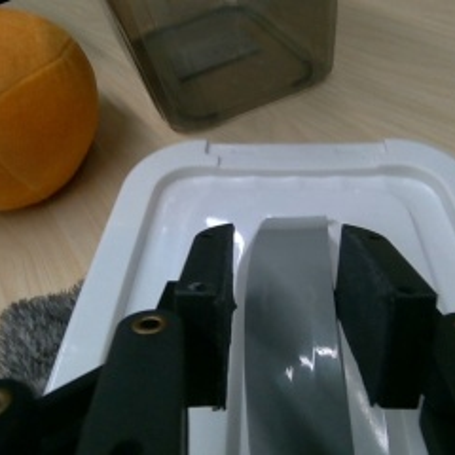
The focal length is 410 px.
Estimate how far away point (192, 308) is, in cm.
7.2
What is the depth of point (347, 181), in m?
0.203
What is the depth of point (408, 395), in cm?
7.5
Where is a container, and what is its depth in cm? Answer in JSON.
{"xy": [228, 54], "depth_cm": 24.1}
